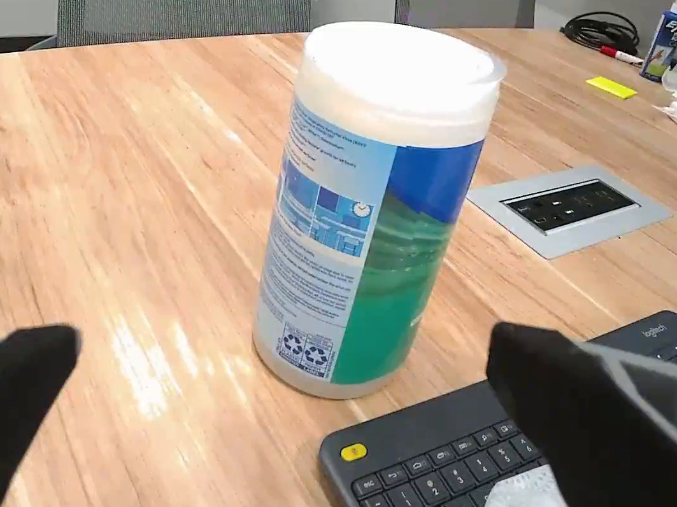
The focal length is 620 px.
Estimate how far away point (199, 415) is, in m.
0.358
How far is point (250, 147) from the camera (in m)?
0.655
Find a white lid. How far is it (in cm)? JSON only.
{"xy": [404, 84], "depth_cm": 28.5}
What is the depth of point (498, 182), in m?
0.683
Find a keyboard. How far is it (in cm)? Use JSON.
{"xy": [409, 474], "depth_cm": 32.4}
